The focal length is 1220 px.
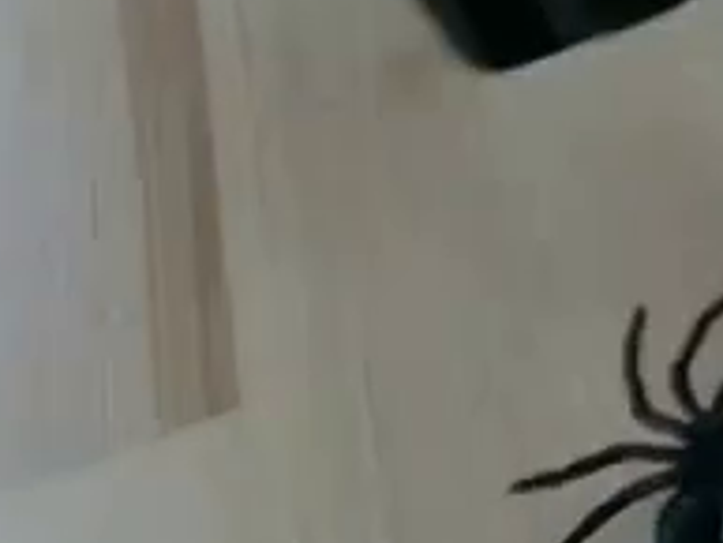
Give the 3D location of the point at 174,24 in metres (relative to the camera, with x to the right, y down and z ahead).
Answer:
(-0.024, -0.034, 0.180)

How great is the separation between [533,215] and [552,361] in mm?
19

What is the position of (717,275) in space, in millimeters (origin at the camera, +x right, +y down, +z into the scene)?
(37, 0, 123)

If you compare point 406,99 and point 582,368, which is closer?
point 582,368

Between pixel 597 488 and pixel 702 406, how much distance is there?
0.044ft

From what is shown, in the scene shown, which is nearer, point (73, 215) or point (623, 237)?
point (623, 237)

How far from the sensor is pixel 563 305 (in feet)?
0.424

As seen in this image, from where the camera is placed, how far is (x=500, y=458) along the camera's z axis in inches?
4.83

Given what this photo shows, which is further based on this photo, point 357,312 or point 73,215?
point 73,215

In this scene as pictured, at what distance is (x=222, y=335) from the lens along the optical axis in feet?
0.480

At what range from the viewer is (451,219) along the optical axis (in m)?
0.142

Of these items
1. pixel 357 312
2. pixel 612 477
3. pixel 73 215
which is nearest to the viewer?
pixel 612 477

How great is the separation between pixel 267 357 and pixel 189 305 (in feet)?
0.047

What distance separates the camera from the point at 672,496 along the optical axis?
0.111 metres

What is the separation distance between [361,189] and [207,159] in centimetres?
2.3

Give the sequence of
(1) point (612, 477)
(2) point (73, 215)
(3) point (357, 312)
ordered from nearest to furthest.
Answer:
1. (1) point (612, 477)
2. (3) point (357, 312)
3. (2) point (73, 215)

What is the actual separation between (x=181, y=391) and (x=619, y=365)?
51 mm

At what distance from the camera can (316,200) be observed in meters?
0.152

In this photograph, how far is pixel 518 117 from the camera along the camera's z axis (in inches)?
5.75

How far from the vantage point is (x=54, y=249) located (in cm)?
16.5

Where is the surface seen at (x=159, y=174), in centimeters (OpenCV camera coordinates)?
(-2.4, -1.2, 16.5)

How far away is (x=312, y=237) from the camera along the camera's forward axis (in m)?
0.149
